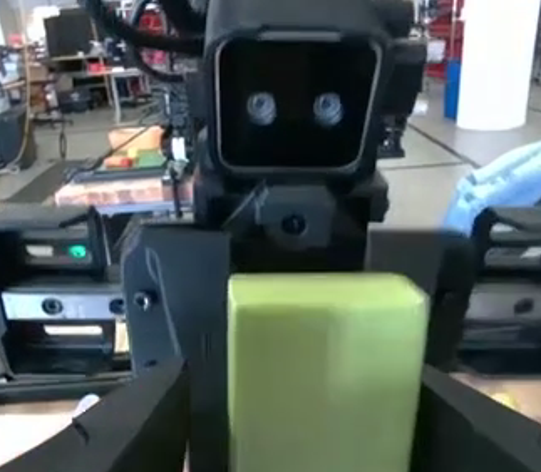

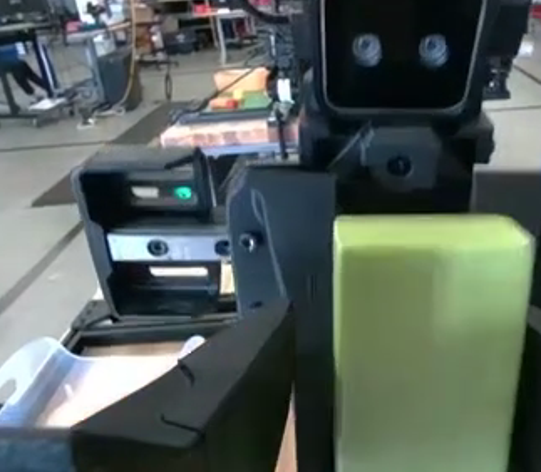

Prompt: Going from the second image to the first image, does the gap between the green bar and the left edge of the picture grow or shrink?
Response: shrink

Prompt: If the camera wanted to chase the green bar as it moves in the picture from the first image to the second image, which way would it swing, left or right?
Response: right

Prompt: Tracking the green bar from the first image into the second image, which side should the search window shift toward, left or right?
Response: right

